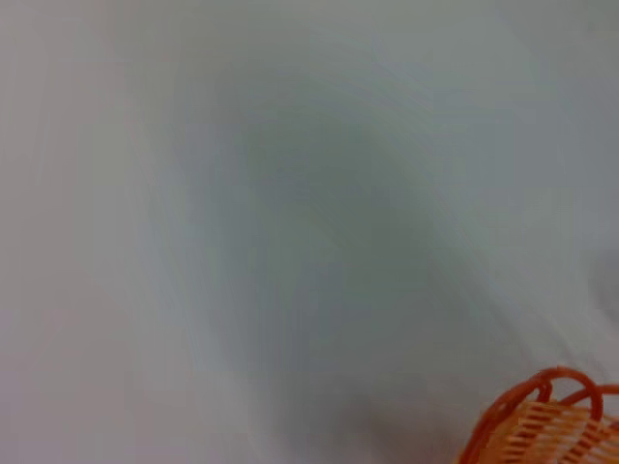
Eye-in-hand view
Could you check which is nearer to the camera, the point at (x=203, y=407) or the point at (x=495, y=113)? The point at (x=203, y=407)
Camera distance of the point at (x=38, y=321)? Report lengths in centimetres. 24.3 cm
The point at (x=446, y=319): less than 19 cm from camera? No
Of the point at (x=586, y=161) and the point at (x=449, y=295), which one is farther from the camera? The point at (x=586, y=161)
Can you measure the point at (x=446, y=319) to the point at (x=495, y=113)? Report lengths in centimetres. 14.0 cm
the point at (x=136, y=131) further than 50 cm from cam No
